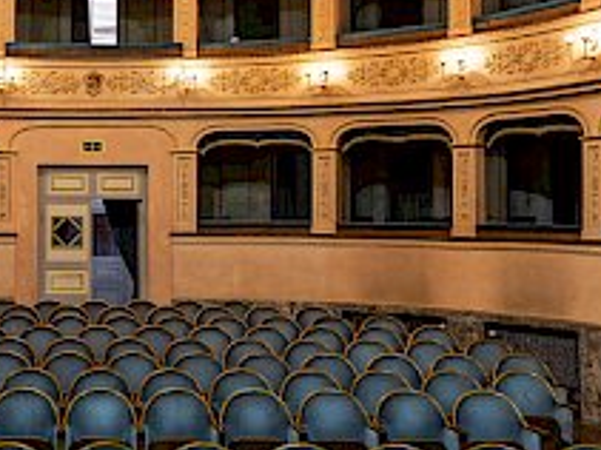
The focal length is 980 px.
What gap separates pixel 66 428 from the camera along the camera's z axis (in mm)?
8969

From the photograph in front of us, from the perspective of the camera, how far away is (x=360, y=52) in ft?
60.4

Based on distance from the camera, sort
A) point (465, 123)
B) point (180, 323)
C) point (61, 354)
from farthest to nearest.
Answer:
point (465, 123), point (180, 323), point (61, 354)

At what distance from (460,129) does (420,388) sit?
24.4ft

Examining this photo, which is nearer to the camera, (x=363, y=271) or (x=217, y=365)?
(x=217, y=365)

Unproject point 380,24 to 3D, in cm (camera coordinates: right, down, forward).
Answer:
(158, -414, 2068)

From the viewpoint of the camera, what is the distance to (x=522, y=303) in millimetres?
16192

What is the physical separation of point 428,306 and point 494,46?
4.48m

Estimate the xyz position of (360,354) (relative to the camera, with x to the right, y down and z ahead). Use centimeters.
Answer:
(68, 158, 1261)

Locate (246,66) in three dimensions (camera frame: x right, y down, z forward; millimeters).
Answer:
(-1040, -3035, 18857)

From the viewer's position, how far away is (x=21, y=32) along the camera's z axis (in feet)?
65.7

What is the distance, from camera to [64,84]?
61.0ft

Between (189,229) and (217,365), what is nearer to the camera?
(217,365)

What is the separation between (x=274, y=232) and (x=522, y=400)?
27.9ft

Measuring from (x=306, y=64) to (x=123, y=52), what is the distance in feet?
11.6

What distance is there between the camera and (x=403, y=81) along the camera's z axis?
18.1 metres

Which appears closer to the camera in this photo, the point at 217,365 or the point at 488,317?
the point at 217,365

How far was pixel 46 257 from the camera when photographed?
1898 centimetres

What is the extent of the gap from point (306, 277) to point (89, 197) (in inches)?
175

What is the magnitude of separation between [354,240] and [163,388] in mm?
9093

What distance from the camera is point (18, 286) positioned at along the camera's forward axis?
1854cm

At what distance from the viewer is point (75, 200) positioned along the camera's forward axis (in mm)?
19006

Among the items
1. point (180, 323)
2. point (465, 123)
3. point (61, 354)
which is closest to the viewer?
point (61, 354)
